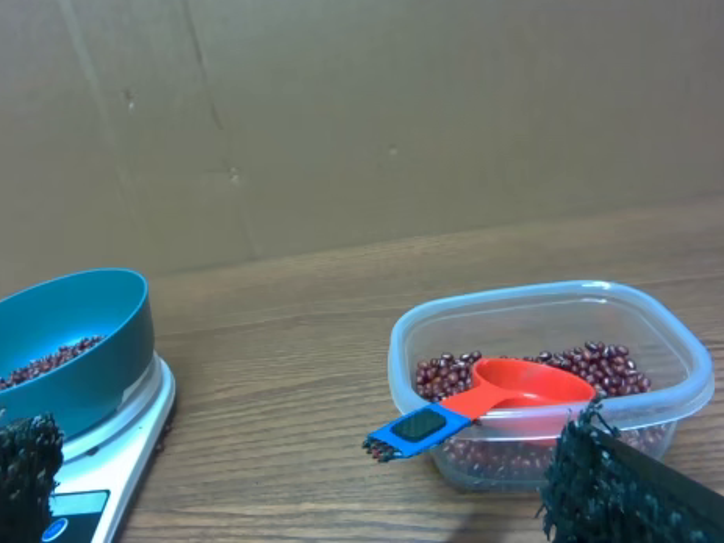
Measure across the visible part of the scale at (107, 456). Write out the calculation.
Physical span ≈ 5.1 cm
Edge pixels: (78, 437), (144, 468)
Apparent span = √((144 − 78)² + (468 − 437)²) = 73 px
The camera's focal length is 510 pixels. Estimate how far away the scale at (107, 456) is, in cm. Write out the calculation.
Depth = focal length × physical span ÷ apparent span = 510 × 5.1 ÷ 73 = 35.6 cm
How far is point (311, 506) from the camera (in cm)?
30.5
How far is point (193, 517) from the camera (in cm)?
31.6
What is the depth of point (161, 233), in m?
0.66
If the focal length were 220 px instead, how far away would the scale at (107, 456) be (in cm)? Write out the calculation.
Depth = focal length × physical span ÷ apparent span = 220 × 5.1 ÷ 73 = 15.4 cm
